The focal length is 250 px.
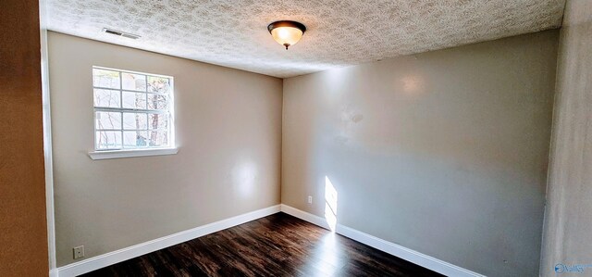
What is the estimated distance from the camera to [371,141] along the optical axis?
3.16m

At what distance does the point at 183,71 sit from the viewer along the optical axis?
3.10 meters

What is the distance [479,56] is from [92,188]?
4.00m

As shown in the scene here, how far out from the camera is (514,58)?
2.17 m

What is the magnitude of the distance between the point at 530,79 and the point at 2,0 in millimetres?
3150

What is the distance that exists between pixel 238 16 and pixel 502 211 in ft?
9.20

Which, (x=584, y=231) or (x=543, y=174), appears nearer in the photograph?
(x=584, y=231)

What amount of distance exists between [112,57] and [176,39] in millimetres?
784

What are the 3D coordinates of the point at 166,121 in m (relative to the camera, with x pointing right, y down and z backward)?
(-1.62, -0.21, -3.10)

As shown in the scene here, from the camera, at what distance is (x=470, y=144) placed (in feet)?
7.93

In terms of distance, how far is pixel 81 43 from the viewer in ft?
7.86

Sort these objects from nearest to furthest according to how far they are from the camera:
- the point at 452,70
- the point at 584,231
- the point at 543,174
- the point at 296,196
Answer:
the point at 584,231
the point at 543,174
the point at 452,70
the point at 296,196

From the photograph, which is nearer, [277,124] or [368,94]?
[368,94]

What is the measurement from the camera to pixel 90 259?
8.29 feet

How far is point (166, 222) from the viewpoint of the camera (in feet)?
10.1

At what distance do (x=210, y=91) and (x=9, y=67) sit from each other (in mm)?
2668

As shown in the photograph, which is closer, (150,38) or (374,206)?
(150,38)

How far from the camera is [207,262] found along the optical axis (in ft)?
9.07

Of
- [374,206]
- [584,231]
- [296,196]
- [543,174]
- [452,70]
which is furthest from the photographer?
[296,196]

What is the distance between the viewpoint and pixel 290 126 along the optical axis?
4203mm

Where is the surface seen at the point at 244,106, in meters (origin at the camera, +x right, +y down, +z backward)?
(-0.78, -0.49, -3.78)

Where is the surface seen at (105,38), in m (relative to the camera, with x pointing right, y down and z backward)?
(-1.84, -0.97, -2.41)

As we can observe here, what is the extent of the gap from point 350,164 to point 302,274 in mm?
1499
